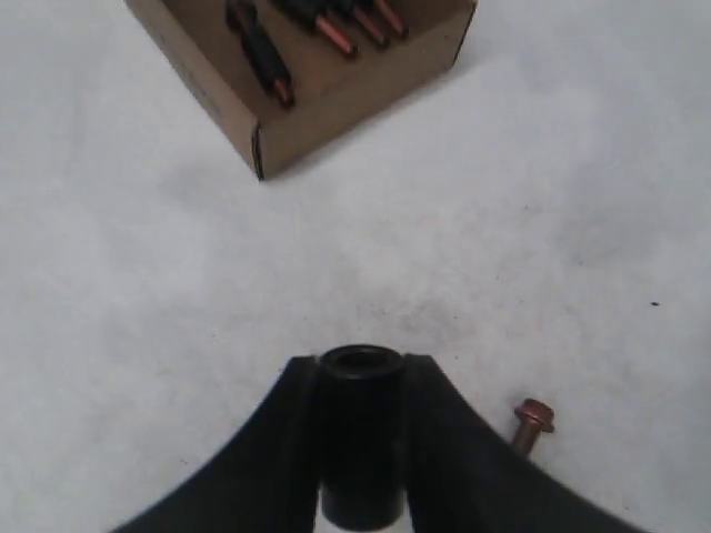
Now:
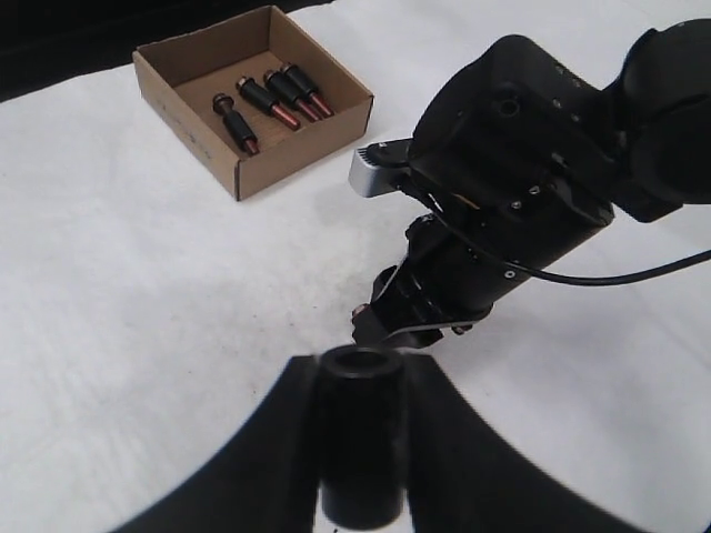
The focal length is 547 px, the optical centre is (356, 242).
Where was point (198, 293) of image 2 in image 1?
[199, 332]
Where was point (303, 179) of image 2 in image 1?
[359, 141]
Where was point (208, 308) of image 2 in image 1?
[213, 356]
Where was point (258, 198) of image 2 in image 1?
[293, 173]
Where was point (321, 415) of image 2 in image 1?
on the gripper
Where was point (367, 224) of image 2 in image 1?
[453, 218]
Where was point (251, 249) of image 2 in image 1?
[279, 259]
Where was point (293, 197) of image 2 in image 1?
[344, 171]
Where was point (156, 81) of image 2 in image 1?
out of view
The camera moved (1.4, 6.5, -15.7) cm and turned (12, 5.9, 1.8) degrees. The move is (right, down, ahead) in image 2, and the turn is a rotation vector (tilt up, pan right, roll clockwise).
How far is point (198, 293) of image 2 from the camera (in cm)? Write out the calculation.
Match in image 1: (199, 332)
Lens distortion: small
Corrected for the turn = (199, 332) rotated by (-12, -5.9, -1.8) degrees = (129, 468)
Disparity in y = 468 - 293 = 175 px
Pixels from centre = 468 - 242 = 226 px
Depth = (focal length × move down - pixels from centre × move ahead) / disparity = (547 × 6.5 - 226 × (-15.7)) / 175 = (3555.5 - (-3548.2)) / 175 = 7103.7 / 175 = 40.6 cm
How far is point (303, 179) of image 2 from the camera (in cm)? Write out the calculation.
Match in image 1: (359, 141)
Lens distortion: small
Corrected for the turn = (359, 141) rotated by (-12, -5.9, -1.8) degrees = (301, 257)
Disparity in y = 257 - 179 = 78 px
Pixels from centre = 257 - 242 = 15 px
Depth = (focal length × move down - pixels from centre × move ahead) / disparity = (547 × 6.5 - 15 × (-15.7)) / 78 = (3555.5 - (-235.5)) / 78 = 3791 / 78 = 48.6 cm
